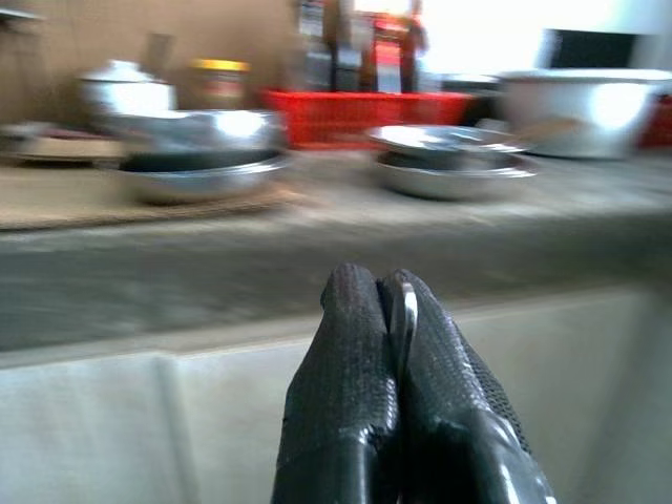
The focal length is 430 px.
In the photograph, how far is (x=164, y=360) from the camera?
1.073 ft

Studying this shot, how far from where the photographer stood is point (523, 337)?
1.356ft

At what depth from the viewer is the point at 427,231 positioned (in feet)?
1.131

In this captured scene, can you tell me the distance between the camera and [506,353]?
415 millimetres

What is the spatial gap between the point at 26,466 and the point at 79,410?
64mm

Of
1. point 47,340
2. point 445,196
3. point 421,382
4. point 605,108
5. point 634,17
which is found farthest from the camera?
point 634,17

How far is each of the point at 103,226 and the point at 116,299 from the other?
5.4 centimetres

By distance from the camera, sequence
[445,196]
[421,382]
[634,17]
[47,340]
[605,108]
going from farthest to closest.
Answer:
[634,17] → [605,108] → [445,196] → [47,340] → [421,382]

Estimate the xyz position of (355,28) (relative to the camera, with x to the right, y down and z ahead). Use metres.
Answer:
(0.032, -0.345, 0.673)

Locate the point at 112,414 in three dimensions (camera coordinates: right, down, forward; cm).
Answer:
(-17.5, 13.1, 33.4)

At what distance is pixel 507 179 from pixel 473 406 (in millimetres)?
370

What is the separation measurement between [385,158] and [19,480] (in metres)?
0.410

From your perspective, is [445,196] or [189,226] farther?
[445,196]

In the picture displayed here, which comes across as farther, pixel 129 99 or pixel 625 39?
pixel 625 39

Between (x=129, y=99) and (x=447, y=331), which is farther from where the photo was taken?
(x=129, y=99)

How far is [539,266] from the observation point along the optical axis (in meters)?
0.386

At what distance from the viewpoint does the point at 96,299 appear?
298mm

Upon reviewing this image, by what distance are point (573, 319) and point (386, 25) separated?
1.698 ft

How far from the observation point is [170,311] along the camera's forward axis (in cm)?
31.5

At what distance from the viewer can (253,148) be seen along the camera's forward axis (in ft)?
1.133

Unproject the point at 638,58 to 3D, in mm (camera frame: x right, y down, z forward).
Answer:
(680, -423, 954)

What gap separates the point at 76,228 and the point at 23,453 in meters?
0.183

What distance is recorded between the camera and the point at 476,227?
0.355 meters
